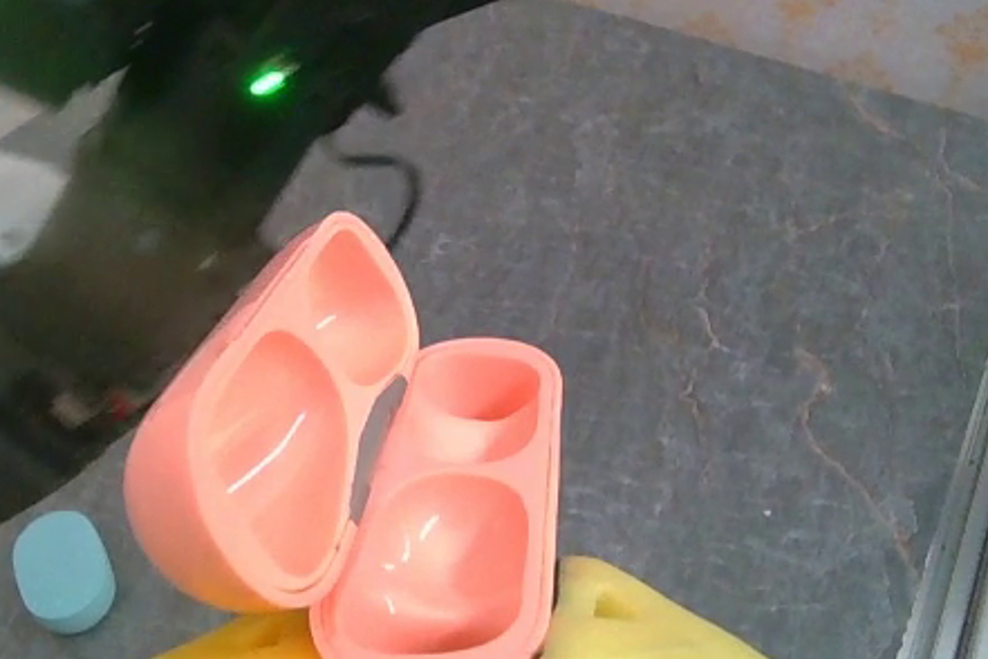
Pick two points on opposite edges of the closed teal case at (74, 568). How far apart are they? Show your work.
Real size ≈ 4.3 cm
Opposite edges: (19, 589), (109, 556)
Size in pixels = √((109 − 19)² + (589 − 556)²) = 96 px
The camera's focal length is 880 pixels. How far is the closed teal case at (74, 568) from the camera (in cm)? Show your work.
Depth = focal length × real size ÷ size in pixels = 880 × 4.3 ÷ 96 = 39.4 cm
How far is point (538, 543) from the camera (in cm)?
8.2
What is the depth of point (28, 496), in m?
0.267
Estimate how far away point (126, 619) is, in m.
0.425
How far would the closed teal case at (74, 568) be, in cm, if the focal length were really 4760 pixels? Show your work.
Depth = focal length × real size ÷ size in pixels = 4760 × 4.3 ÷ 96 = 213.2 cm
